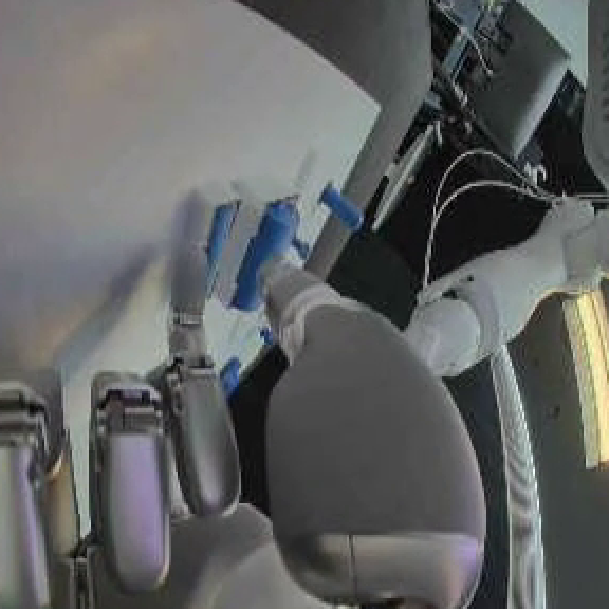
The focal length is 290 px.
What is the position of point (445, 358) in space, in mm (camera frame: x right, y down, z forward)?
(189, 52, 361)

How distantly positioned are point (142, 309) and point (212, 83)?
3.53 inches

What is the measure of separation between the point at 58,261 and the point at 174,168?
0.051 m

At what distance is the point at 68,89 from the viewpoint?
0.047 m

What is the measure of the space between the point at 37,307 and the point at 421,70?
1.813 ft

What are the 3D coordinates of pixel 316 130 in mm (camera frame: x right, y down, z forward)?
(12, -99, 193)

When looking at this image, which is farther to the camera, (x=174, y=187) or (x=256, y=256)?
(x=256, y=256)

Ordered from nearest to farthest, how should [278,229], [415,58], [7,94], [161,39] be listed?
[7,94] < [161,39] < [278,229] < [415,58]

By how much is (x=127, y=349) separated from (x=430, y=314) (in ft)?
1.193

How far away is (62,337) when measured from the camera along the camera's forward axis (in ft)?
0.266

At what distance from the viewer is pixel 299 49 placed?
0.124 metres

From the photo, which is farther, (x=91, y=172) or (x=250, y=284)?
(x=250, y=284)

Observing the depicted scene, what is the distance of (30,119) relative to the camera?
0.041 metres

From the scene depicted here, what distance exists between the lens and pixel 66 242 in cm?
6.7

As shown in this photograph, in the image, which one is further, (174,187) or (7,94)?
(174,187)

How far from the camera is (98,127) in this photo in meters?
0.060

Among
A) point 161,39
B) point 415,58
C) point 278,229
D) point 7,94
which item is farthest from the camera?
point 415,58

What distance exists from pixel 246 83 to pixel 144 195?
0.057 m

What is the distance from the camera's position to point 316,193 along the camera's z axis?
261 mm

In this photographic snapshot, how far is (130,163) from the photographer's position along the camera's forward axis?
0.077 meters

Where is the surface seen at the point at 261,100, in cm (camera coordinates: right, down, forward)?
(-1.6, -7.7, 12.2)

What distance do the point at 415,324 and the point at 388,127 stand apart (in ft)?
0.784

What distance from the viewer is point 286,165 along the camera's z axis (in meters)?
0.182
